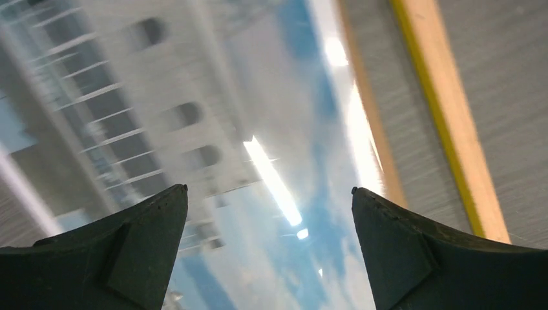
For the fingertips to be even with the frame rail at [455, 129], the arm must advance 5.6 centimeters.
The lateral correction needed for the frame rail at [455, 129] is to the right.
